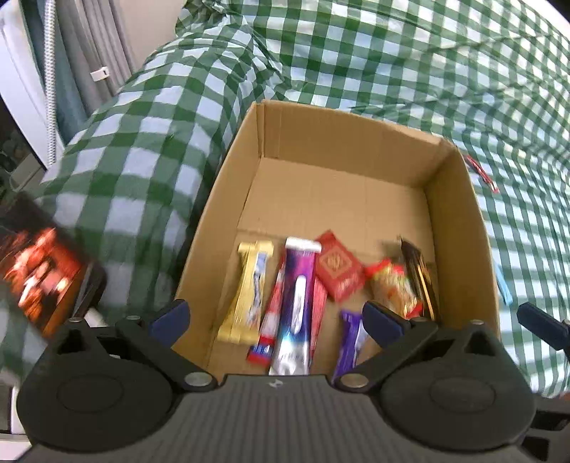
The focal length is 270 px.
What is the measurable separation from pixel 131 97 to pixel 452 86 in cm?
59.5

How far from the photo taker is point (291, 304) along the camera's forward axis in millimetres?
255

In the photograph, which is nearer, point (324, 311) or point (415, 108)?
point (324, 311)

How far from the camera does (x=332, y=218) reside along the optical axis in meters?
0.334

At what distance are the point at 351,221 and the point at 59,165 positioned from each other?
35.1 centimetres

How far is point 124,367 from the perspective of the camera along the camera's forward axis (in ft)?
0.184

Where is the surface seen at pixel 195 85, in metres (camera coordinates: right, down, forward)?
(-0.104, -0.193, 0.284)

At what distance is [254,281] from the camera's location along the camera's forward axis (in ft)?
0.852

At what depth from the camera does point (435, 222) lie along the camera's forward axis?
0.320m

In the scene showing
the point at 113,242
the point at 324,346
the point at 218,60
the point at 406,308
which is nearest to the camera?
the point at 113,242

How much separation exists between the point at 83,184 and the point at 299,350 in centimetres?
25.2

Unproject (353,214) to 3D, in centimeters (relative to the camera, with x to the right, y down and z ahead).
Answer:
(10.0, -3.0, 33.7)

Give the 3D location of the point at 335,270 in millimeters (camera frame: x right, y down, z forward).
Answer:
(64, 36, 284)

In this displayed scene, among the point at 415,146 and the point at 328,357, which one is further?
the point at 415,146

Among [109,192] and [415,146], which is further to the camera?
[415,146]

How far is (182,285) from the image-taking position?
18.3cm

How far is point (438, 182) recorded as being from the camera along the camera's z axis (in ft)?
1.058

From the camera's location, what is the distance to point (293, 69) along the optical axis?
1.567 feet

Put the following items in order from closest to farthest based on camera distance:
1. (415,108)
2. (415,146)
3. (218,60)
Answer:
(415,146), (218,60), (415,108)

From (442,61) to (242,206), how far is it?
0.521 m

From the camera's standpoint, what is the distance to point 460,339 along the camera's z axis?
0.231 feet

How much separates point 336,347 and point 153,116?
31.3cm

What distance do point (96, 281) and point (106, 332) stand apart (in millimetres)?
90
